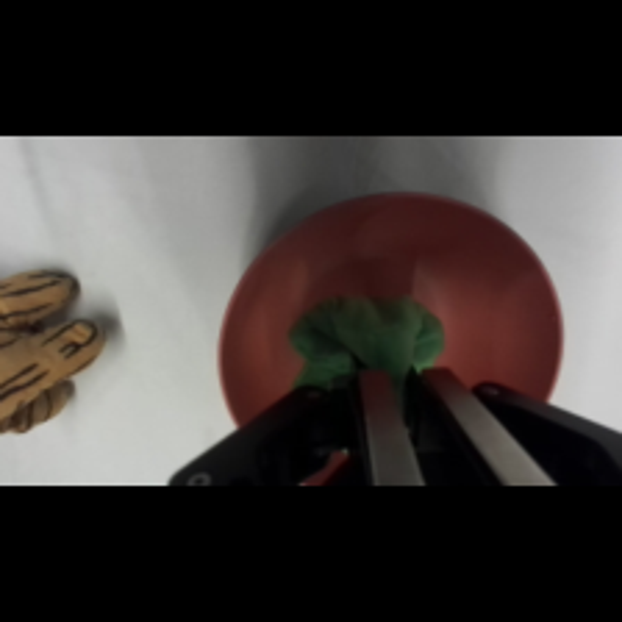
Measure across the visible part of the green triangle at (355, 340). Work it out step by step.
Actual size ≈ 6.7 cm
Edge pixels: (293, 346), (443, 333)
Apparent size = √((443 - 293)² + (346 - 333)²) = 151 px
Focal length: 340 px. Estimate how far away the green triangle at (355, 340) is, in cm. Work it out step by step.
Distance = focal length · actual size / apparent size = 340 · 6.7 / 151 = 15.1 cm
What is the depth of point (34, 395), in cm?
18.7
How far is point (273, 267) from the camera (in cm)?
17.8
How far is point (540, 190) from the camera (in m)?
0.20
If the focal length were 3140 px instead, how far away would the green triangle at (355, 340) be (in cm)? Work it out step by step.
Distance = focal length · actual size / apparent size = 3140 · 6.7 / 151 = 139.3 cm
